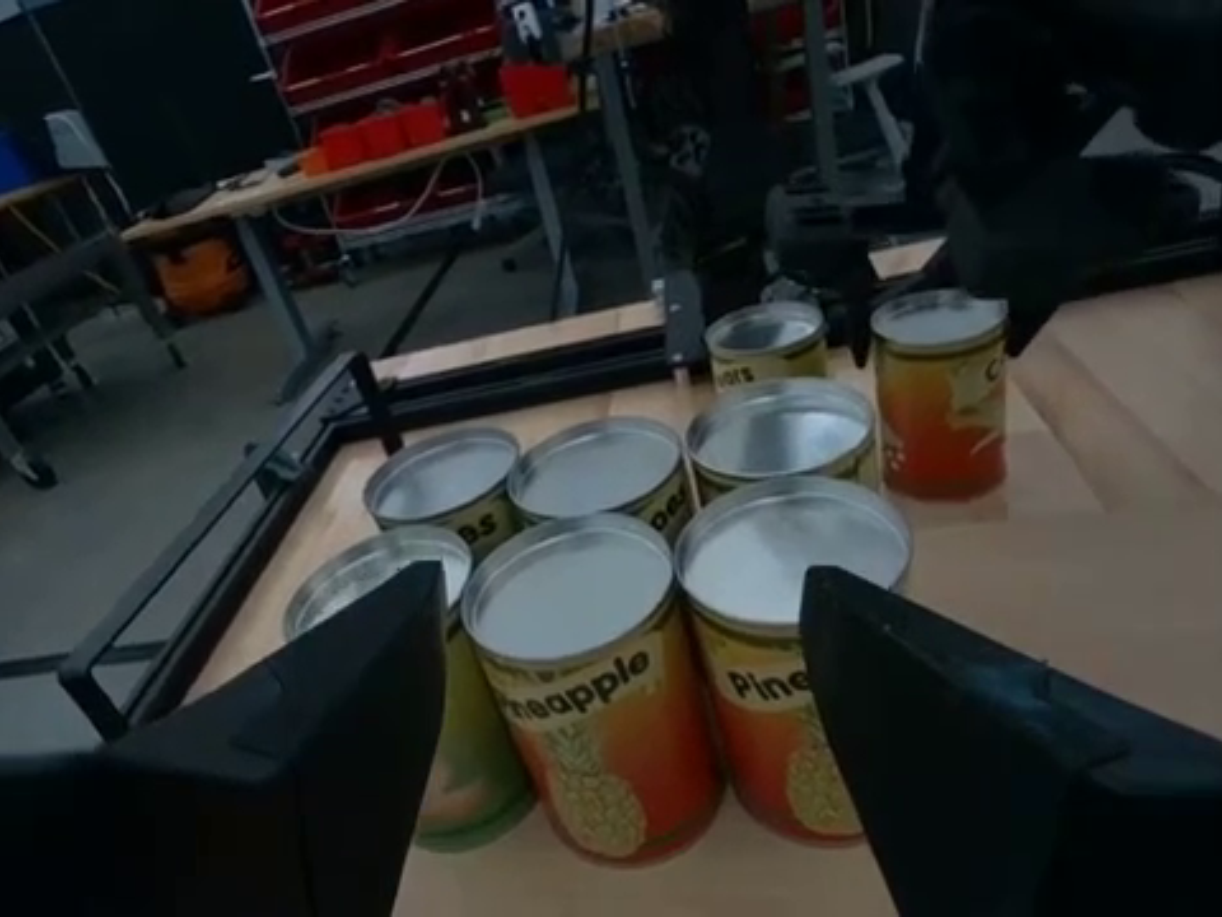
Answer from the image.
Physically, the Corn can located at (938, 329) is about 112 mm in length.
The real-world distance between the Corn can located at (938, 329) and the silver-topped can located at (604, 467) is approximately 222 mm.
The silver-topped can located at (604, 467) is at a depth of 303 mm.
